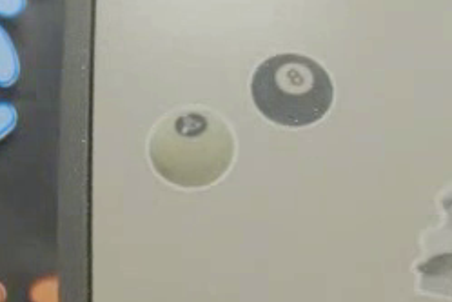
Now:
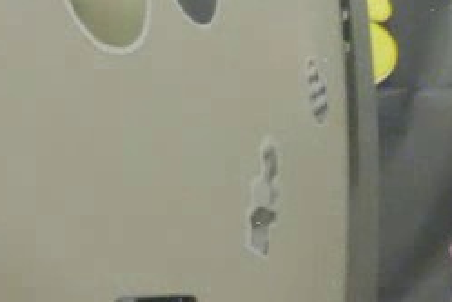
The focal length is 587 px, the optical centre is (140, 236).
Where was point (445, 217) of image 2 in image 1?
out of view
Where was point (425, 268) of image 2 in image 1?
out of view
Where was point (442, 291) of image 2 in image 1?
out of view
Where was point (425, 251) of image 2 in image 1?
out of view
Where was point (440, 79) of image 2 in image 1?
out of view
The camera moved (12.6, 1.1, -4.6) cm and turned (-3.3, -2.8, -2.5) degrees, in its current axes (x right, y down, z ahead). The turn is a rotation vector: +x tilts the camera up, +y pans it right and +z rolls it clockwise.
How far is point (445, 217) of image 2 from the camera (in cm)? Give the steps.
Same point in image 1: out of view, so can't triangulate
Estimated depth ~ 86.2 cm
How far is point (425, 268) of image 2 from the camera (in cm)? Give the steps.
Same point in image 1: out of view, so can't triangulate
Estimated depth ~ 87.0 cm
